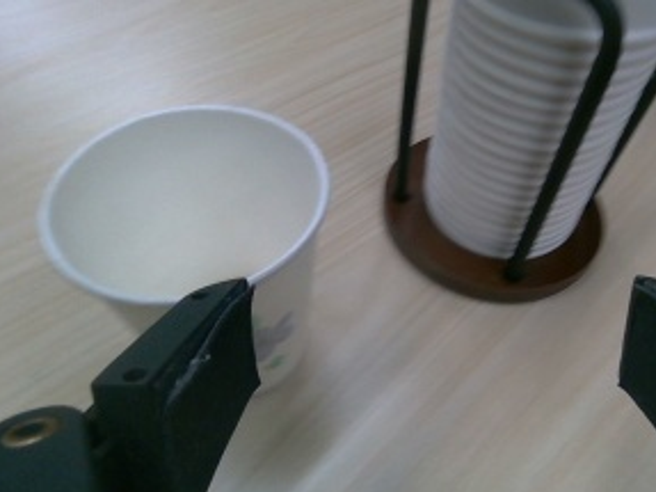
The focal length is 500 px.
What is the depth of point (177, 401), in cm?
6.7
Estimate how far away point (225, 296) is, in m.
0.088
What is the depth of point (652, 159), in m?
0.291
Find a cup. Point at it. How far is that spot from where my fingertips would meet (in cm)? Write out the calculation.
Where the fingertips would meet: at (433, 307), depth ≈ 11.4 cm
Cup: at (184, 202), depth ≈ 17.0 cm
Ahead = object depth - fingertip depth = 17.0 - 11.4 = 5.6 cm
Right of the fingertips ≈ -8.1 cm
Down from the fingertips ≈ -3.2 cm
Distance = sqrt(ahead^2 + right^2 + down^2) = sqrt(5.6^2 + (-8.1)^2 + (-3.2)^2) = 10.4 cm
